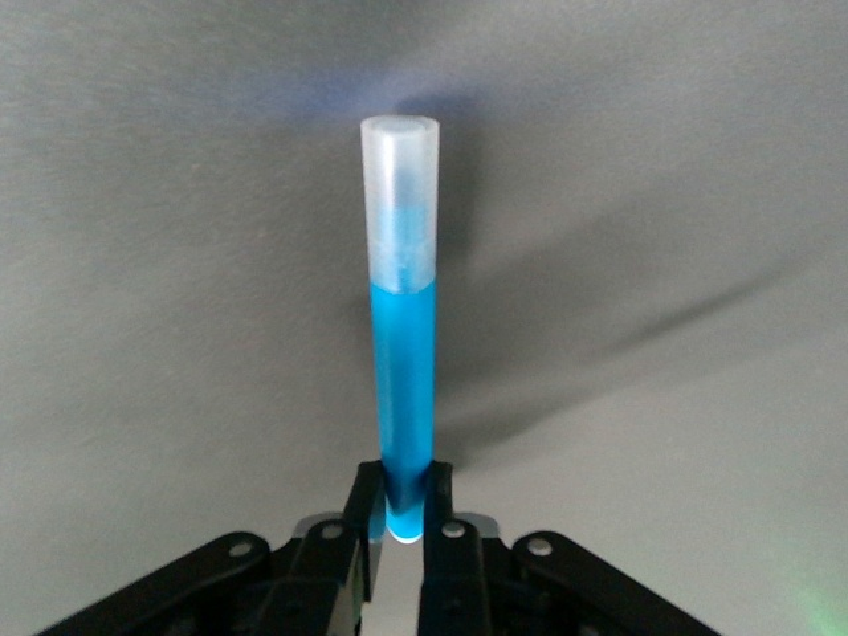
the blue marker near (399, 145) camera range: 9.5 cm
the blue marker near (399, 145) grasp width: 1.5 cm
